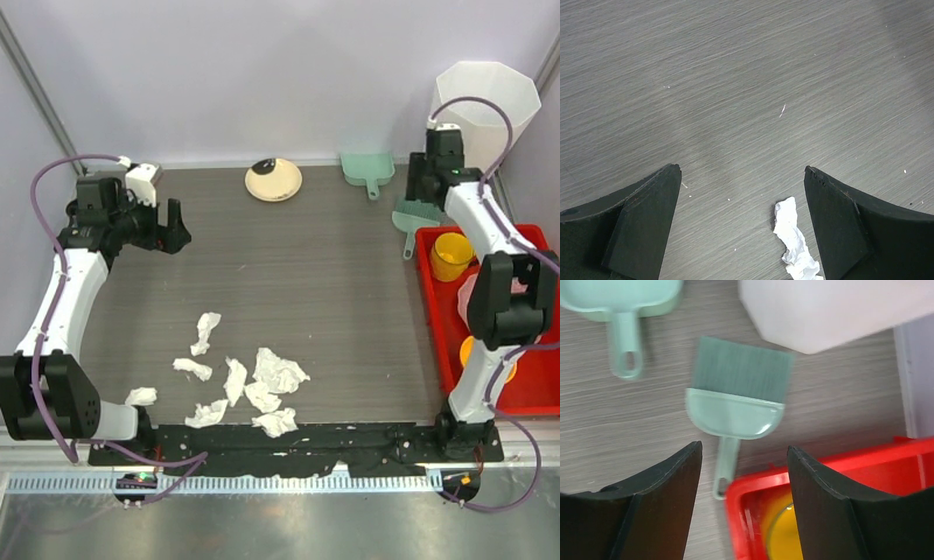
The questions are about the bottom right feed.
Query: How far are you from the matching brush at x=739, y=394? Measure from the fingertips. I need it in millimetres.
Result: 150
